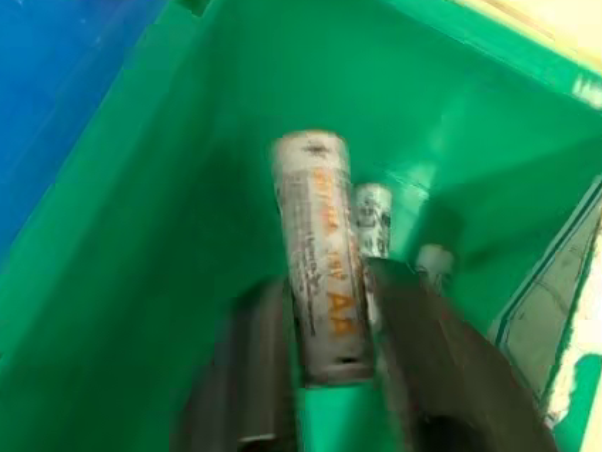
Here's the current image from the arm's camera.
grip width for the battery at (308, 158)	1.3 centimetres.
the battery at (308, 158) overall length	4.9 centimetres.
the battery at (308, 158) camera depth	10.9 centimetres.
